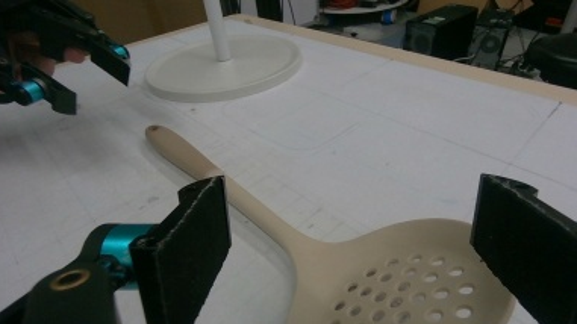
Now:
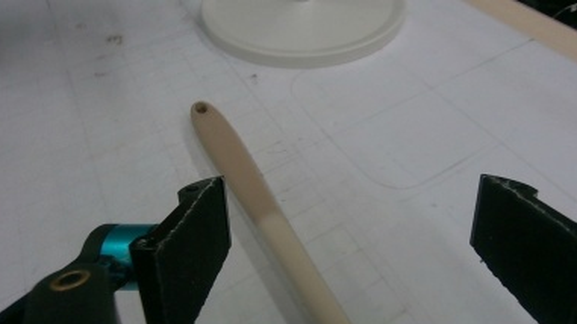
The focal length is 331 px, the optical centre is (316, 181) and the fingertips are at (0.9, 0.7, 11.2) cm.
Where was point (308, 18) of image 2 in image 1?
[230, 69]
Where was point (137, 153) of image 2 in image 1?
[103, 168]
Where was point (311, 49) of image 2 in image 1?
[234, 85]
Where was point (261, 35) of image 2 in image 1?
[195, 82]
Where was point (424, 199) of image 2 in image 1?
[327, 151]
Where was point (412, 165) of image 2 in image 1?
[316, 136]
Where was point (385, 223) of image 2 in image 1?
[300, 168]
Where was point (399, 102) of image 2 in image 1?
[303, 105]
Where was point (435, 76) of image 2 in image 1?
[327, 88]
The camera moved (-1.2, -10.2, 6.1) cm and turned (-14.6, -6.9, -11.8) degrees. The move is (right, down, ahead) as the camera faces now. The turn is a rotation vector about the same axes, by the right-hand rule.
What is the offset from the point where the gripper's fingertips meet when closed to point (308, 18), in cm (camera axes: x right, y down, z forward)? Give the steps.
Same point in image 1: (230, 69)
Lens distortion: small
With the camera's turn undone = (230, 69) rotated by (14.6, 6.9, 11.8) degrees = (299, -46)
Parallax in y = -46 − 18 = -64 px
Pixels from centre = -46 − 181 = -227 px
Depth = (focal length × move down − pixels from centre × move ahead) / parallax = (331 × (-10.2) − (-227) × 6.1) / (-64) = (-3376.2 − (-1384.7)) / (-64) = -1991.5 / (-64) = 31.1 cm
Right of the camera = (x − centre x) × depth / focal length = (308 − 316) × 31.1 / 331 = -0.8 cm
Down from the camera = (y − centre y) × depth / focal length = (18 − 181) × 31.1 / 331 = -15.3 cm
From the fingertips = (right, down, depth) − fingertips = (-0.8, -15.3, 31.1) − (0.9, 0.7, 11.2) = (-1.7, -16.0, 19.9) cm
Between the fingers? no
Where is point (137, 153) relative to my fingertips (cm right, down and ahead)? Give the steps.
Same point in image 1: (103, 168)
Lens distortion: small
With the camera's turn undone = (103, 168) rotated by (14.6, 6.9, 11.8) degrees = (161, 45)
Parallax in y = 45 − 153 = -108 px
Pixels from centre = 45 − 181 = -136 px
Depth = (focal length × move down − pixels from centre × move ahead) / parallax = (331 × (-10.2) − (-136) × 6.1) / (-108) = (-3376.2 − (-829.6)) / (-108) = -2546.6 / (-108) = 23.6 cm
Right of the camera = (x − centre x) × depth / focal length = (137 − 316) × 23.6 / 331 = -12.8 cm
Down from the camera = (y − centre y) × depth / focal length = (153 − 181) × 23.6 / 331 = -2.0 cm
From the fingertips = (right, down, depth) − fingertips = (-12.8, -2.0, 23.6) − (0.9, 0.7, 11.2) = (-13.7, -2.7, 12.4) cm
Between the fingers? no
